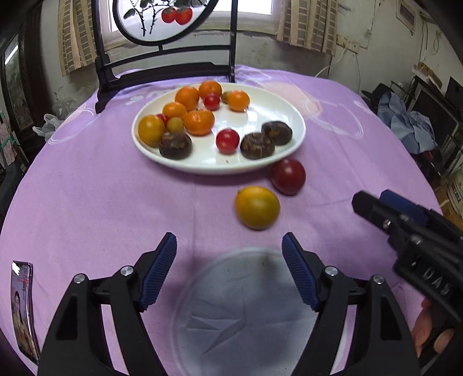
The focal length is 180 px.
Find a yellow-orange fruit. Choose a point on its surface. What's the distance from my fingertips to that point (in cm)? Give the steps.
Where the fingertips would meet: at (228, 236), depth ≈ 13.1 cm
Yellow-orange fruit: at (257, 207), depth ≈ 14.7 cm
Ahead = object depth - fingertip depth = 14.7 - 13.1 = 1.6 cm
Right of the fingertips ≈ 2.4 cm
Down from the fingertips ≈ -2.1 cm
Distance = √(ahead² + right² + down²) = √(1.6² + 2.4² + (-2.1)²) = 3.6 cm
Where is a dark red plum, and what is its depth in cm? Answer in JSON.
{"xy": [288, 176], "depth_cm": 17.3}
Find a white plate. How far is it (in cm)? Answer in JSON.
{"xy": [260, 107], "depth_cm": 30.0}
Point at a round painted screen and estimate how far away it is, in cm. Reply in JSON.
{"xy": [162, 72], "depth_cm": 35.0}
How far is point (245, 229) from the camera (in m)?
0.166
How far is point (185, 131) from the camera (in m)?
0.242
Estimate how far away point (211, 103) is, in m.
0.276
